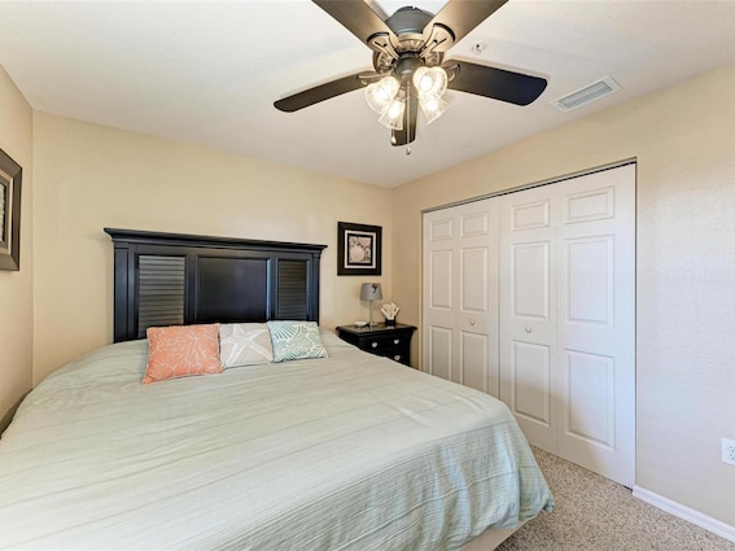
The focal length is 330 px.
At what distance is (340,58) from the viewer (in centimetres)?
163

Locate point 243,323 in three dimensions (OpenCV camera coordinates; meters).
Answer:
(-0.98, 0.38, 2.62)

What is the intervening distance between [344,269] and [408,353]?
116 cm

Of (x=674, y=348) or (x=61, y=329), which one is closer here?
(x=674, y=348)

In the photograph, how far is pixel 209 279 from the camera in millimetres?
2649

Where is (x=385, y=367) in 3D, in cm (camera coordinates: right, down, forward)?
(12, 60, 215)

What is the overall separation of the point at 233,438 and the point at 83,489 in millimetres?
423

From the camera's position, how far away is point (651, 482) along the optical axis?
1911mm

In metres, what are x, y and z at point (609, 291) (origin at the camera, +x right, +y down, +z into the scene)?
(1.57, 0.10, 2.13)

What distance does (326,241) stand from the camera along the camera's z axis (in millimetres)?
3382

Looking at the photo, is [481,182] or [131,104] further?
[481,182]

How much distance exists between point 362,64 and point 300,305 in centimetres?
203

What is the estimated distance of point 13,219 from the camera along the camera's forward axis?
5.85 feet

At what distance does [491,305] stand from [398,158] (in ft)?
5.00

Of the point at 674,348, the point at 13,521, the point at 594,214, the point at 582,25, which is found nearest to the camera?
the point at 13,521

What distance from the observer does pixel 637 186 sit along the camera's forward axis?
6.55 ft

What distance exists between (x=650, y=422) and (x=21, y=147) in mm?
4020

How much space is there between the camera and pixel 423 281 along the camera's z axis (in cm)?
350

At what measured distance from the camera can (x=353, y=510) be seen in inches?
40.9

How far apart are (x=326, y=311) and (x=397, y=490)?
232cm

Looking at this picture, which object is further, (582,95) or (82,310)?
(82,310)

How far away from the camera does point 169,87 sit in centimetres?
188

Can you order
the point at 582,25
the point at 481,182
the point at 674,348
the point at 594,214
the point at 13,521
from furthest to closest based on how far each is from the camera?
the point at 481,182 > the point at 594,214 > the point at 674,348 > the point at 582,25 > the point at 13,521
